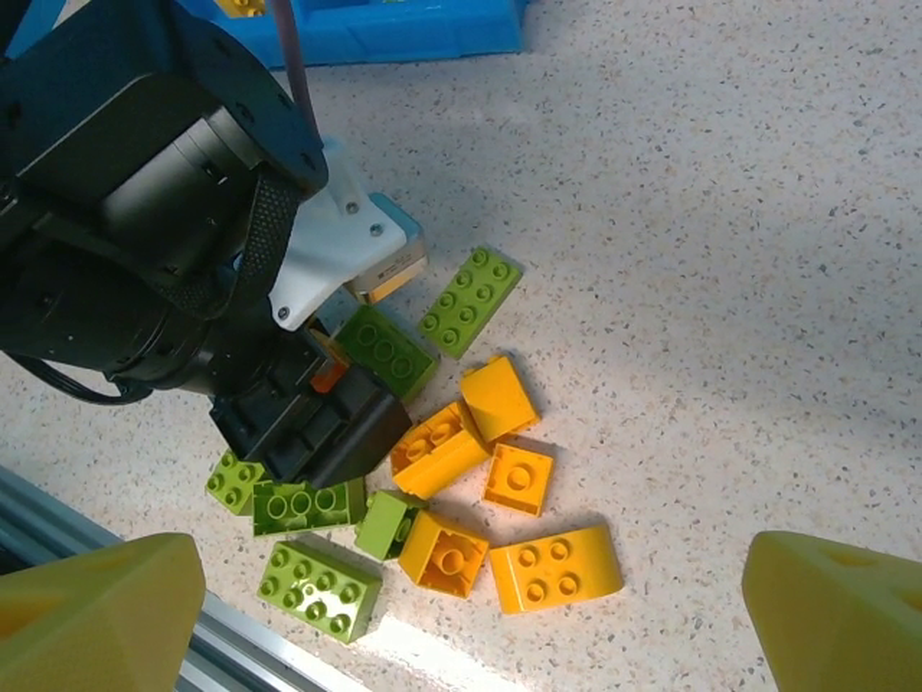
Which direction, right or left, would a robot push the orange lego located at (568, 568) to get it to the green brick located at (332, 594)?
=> left
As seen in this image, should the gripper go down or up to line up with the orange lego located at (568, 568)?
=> down
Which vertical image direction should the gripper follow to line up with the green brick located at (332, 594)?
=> down
